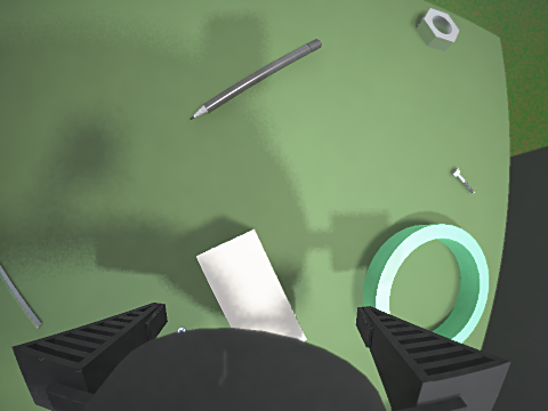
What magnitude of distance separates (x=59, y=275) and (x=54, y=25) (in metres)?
0.223

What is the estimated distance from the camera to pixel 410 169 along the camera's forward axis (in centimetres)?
20.7

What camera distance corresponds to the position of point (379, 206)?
0.668ft

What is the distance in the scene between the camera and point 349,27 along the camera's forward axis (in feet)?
0.697

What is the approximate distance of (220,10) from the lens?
20.7cm

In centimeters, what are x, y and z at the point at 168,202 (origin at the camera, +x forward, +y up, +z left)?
(19.5, 0.2, 7.0)

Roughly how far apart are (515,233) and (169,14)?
26.65 inches

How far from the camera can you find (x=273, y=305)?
0.149 metres

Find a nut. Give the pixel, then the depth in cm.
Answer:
(433, 34), 20.1 cm

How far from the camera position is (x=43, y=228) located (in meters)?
0.188

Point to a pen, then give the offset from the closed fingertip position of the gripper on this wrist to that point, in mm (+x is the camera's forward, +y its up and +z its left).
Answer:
[257,78], offset (55, 142, 4)

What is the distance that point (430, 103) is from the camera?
212mm

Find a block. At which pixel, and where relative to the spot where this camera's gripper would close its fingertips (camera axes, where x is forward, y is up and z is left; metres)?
(249, 287), offset (0.006, 0.014, 0.005)

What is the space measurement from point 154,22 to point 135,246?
175mm

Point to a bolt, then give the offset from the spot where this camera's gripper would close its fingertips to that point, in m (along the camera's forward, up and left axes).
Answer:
(460, 177), offset (0.062, 0.076, -0.150)

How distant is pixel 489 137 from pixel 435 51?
0.286 ft

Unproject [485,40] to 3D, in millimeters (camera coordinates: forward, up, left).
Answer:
(223, 164, -210)

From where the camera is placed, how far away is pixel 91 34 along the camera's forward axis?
0.200 metres
